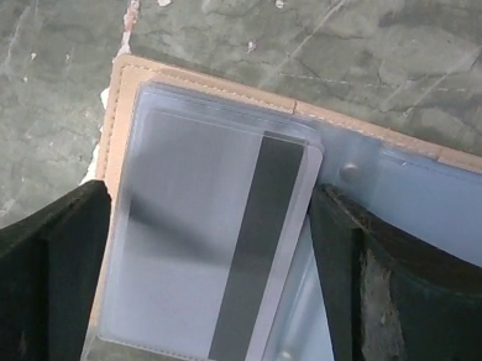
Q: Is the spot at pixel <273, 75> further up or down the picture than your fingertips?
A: Up
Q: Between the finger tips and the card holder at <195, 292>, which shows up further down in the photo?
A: The card holder at <195, 292>
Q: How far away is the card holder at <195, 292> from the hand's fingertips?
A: Approx. 4.3cm
